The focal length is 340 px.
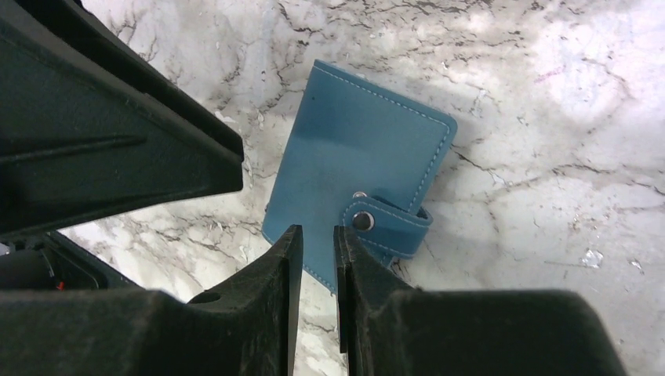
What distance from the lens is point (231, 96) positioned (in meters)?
0.213

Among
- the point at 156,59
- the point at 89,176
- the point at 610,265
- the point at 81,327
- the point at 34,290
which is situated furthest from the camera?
the point at 34,290

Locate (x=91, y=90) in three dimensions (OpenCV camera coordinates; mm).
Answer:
(-72, -30, 99)

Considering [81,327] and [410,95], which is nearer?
[81,327]

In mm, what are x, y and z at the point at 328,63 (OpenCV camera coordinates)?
(-3, -61, 164)

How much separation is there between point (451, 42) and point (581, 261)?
0.108 meters

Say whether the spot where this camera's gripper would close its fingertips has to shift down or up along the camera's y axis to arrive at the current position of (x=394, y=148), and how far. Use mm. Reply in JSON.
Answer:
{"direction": "up", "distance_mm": 37}

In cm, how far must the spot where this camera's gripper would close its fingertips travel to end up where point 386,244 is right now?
3.1

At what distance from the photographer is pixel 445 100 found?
0.154 meters

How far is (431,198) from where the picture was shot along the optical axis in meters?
0.166

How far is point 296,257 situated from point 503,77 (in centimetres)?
11.2

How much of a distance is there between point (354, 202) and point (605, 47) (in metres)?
0.112

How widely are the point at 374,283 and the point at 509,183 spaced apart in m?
0.096

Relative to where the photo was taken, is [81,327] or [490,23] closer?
[81,327]

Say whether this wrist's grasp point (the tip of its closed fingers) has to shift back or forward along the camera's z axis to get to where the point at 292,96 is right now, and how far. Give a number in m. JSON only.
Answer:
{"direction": "forward", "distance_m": 0.043}

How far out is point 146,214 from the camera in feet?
0.935

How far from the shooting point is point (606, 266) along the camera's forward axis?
5.41 inches

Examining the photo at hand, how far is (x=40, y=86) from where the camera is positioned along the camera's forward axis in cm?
9.5

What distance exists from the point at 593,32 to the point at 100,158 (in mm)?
179

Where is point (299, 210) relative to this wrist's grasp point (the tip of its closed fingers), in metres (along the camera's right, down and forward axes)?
(-0.012, -0.008, 0.031)

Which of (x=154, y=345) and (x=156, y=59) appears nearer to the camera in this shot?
(x=154, y=345)

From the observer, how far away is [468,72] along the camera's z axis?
0.147 metres

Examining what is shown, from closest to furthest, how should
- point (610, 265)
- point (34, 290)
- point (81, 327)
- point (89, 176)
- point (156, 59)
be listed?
point (81, 327), point (89, 176), point (610, 265), point (156, 59), point (34, 290)

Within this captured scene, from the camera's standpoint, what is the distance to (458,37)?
0.146 m

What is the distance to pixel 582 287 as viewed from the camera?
14.3 cm

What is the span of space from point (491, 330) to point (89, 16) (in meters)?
0.158

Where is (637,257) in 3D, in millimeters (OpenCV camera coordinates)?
(119, 26, 132)
